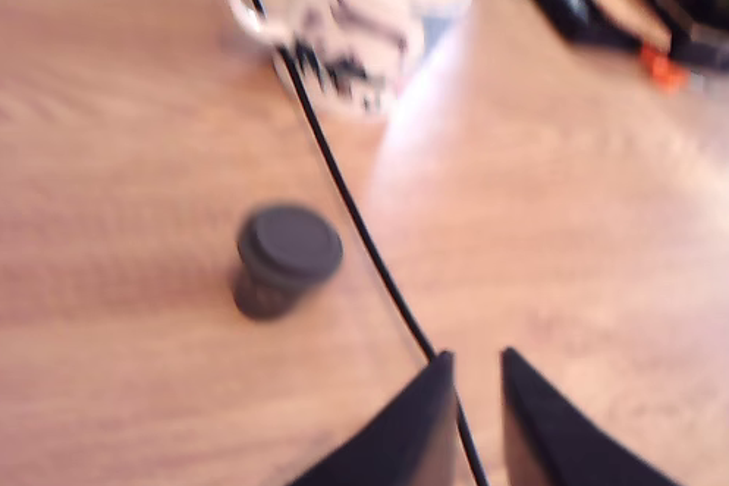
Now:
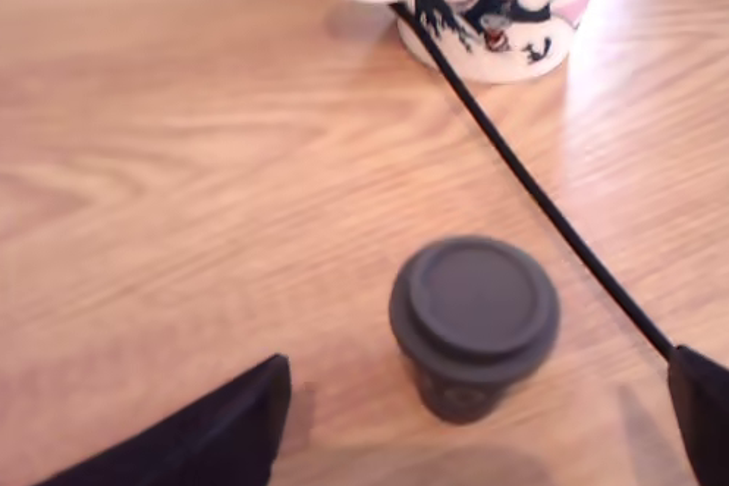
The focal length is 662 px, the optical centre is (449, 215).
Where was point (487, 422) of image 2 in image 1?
[277, 325]
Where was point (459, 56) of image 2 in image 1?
[315, 92]
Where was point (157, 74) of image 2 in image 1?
[75, 35]
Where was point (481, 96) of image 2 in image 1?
[323, 121]
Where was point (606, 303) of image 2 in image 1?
[372, 274]
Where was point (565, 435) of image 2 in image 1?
[324, 342]
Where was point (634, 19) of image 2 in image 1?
[442, 101]
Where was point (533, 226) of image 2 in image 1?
[336, 217]
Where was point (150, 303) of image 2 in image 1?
[49, 198]
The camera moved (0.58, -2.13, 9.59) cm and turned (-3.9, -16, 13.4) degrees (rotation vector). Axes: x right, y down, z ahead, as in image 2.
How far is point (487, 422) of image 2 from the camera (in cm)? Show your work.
Same point in image 1: (277, 325)
Lens distortion: small
Without the rotation = (277, 325) rotated by (3.9, 16, -13.4) degrees = (488, 291)
Parallax in y = 291 - 422 = -131 px
Pixels from centre = 291 - 215 = 76 px
Depth = (focal length × move down - pixels from centre × move ahead) / parallax = (662 × (-2.13) - 76 × 9.59) / (-131) = (-1410.06 - 728.84) / (-131) = -2138.9 / (-131) = 16.3 cm
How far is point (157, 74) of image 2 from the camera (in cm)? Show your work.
Same point in image 1: (75, 35)
Lens distortion: small
Without the rotation = (75, 35) rotated by (3.9, 16, -13.4) degrees = (253, 72)
Parallax in x = 253 - 157 = 96 px
Pixels from centre = 253 - 449 = -196 px
Depth = (focal length × move right - pixels from centre × move ahead) / parallax = (662 × 0.58 - (-196) × 9.59) / 96 = (383.96 - (-1879.64)) / 96 = 2263.6 / 96 = 23.6 cm
